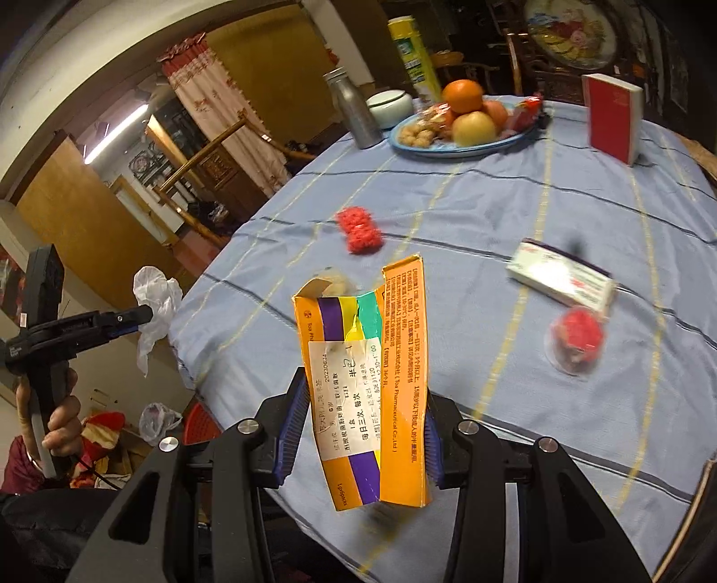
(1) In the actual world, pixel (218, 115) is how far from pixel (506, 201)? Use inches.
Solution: Roughly 75.0 in.
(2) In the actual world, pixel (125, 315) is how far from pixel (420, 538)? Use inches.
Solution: Roughly 12.4 in.
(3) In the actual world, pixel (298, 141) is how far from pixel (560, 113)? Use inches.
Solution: Roughly 79.4 in.
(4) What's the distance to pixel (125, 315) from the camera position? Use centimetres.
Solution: Roughly 19.0 cm.
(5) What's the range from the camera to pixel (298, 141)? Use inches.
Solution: Roughly 75.5 in from the viewpoint.
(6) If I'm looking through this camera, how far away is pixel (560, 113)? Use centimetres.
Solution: 38.9 cm from the camera.
